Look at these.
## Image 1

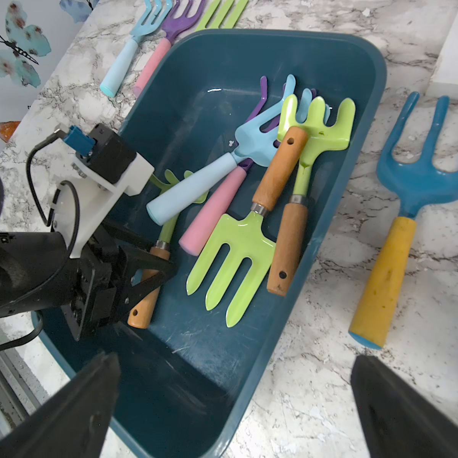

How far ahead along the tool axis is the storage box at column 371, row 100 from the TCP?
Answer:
around 6.1 inches
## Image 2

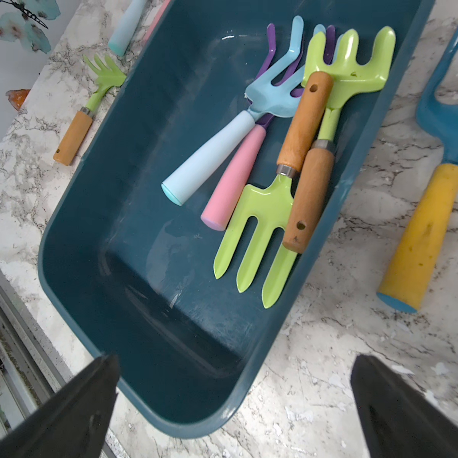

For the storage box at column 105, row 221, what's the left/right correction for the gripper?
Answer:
5.8 inches left
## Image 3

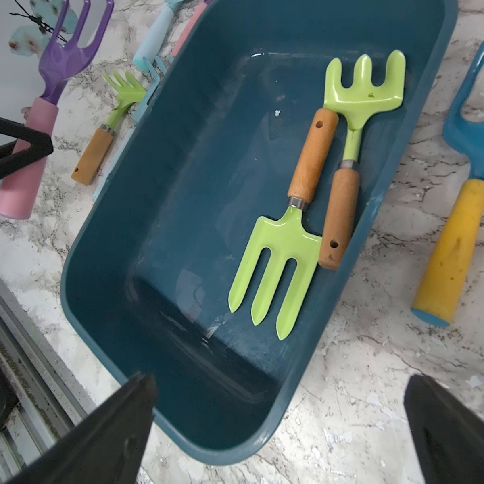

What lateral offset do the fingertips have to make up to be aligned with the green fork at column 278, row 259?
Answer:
0.1 inches right
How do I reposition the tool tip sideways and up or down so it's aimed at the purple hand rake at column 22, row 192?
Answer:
8.5 inches left / 0.7 inches up
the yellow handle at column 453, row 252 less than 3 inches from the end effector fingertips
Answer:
nope
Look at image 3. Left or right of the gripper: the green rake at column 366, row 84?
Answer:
right
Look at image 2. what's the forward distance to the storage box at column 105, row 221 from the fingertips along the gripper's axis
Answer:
around 8.2 inches
